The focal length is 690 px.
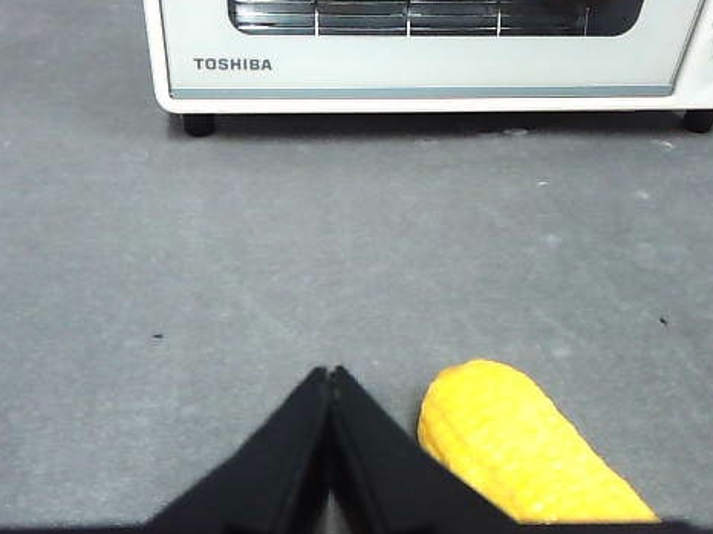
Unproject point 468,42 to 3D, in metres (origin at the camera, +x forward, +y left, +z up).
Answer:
(0.384, -0.062, 0.124)

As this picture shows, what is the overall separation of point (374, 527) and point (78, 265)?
0.270 metres

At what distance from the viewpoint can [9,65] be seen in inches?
18.75

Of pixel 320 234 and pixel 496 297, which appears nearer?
pixel 496 297

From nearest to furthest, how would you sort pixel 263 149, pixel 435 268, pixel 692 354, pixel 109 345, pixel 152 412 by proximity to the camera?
1. pixel 152 412
2. pixel 109 345
3. pixel 692 354
4. pixel 435 268
5. pixel 263 149

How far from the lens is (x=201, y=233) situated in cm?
34.3

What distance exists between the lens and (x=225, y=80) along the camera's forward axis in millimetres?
377

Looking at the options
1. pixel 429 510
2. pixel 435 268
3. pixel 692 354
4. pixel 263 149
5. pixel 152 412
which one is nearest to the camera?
pixel 429 510

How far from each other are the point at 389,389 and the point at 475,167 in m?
0.180

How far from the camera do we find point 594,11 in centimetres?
38.8

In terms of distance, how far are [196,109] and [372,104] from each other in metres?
0.099

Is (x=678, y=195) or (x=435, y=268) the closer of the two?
(x=435, y=268)

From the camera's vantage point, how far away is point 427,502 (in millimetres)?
83

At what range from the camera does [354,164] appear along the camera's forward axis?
15.88 inches

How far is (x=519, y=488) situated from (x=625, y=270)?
18.6 cm

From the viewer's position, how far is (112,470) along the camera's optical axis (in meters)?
0.238

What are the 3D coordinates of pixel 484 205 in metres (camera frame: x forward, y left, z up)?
(0.379, -0.069, 0.033)

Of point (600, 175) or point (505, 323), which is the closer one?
point (505, 323)

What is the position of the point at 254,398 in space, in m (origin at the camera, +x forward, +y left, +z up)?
(0.266, 0.039, -0.051)

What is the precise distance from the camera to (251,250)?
0.336 metres

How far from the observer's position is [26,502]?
0.742 ft

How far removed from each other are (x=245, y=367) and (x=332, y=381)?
160 mm

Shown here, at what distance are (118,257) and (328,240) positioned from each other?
0.101m
